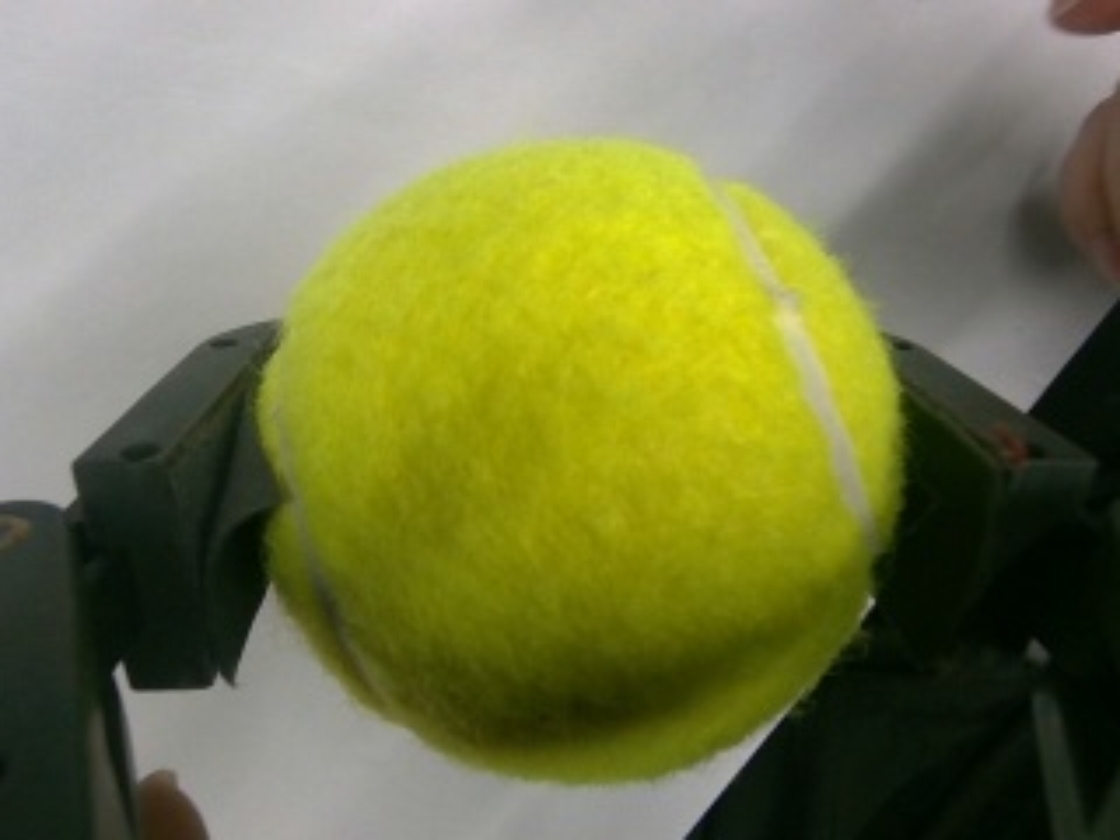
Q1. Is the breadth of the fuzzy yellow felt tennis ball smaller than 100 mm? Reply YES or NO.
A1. YES

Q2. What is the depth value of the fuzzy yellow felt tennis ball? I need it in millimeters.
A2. approx. 52 mm

